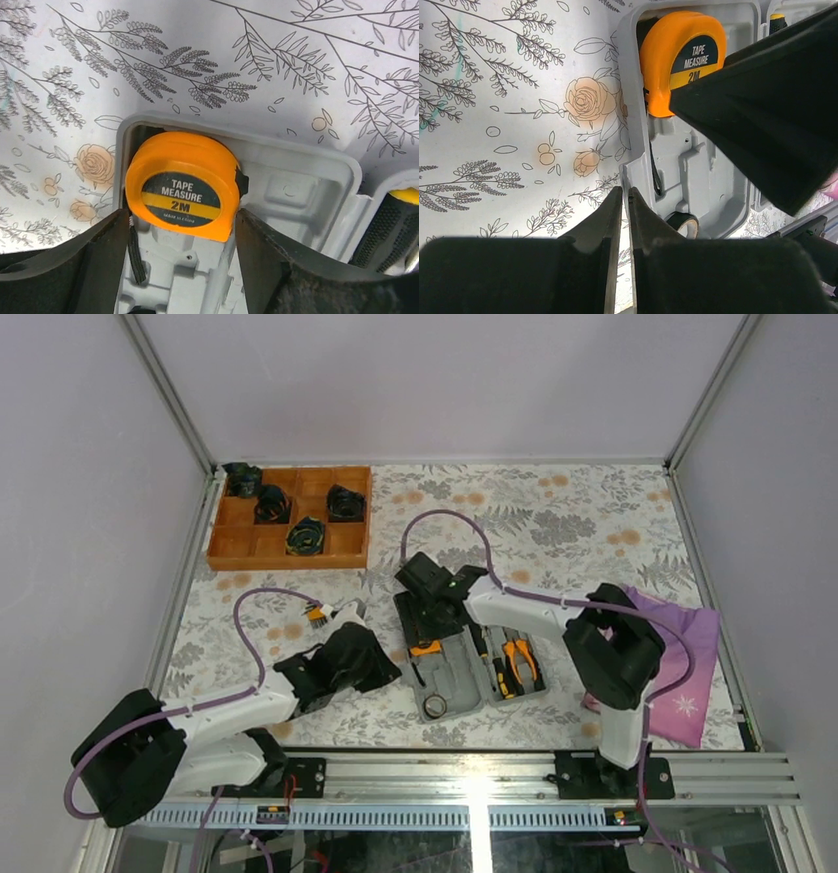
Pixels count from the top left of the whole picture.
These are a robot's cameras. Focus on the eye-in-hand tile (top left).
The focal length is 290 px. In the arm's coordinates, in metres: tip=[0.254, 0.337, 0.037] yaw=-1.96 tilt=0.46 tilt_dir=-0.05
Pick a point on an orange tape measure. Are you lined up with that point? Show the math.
Orange tape measure: at (184, 186)
Where the gripper would land: (182, 212)
Offset right in the picture ≈ 0.001 m
Offset up in the picture ≈ 0.018 m
Picture right, in the arm's axes = (cos(yaw), sin(yaw)) = (cos(-1.96), sin(-1.96)) = (-0.379, -0.925)
Picture up, in the arm's axes = (-sin(yaw), cos(yaw)) = (0.925, -0.379)
Move = offset right * picture right + offset up * picture up = 0.001 * (-0.379, -0.925) + 0.018 * (0.925, -0.379) = (0.016, -0.008) m
New position = tip + move = (0.254, 0.337) + (0.016, -0.008) = (0.270, 0.329) m
Length of the move = sqrt(0.016^2 + (-0.008)^2) = 0.018 m
Lined up (within 0.02 m)? 0.018 < 0.02, so yes
